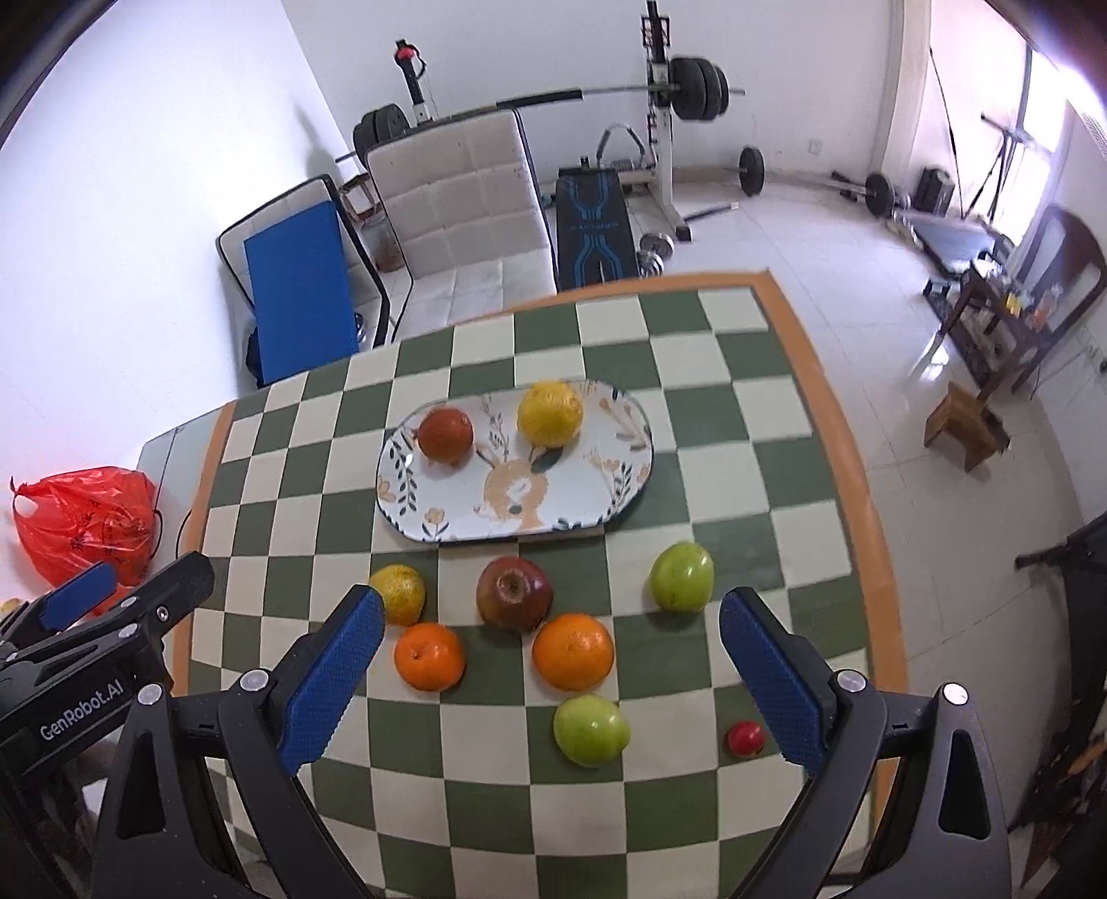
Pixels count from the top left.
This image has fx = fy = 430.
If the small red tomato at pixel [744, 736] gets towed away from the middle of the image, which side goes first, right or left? Right
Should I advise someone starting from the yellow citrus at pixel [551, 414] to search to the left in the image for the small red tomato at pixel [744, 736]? No
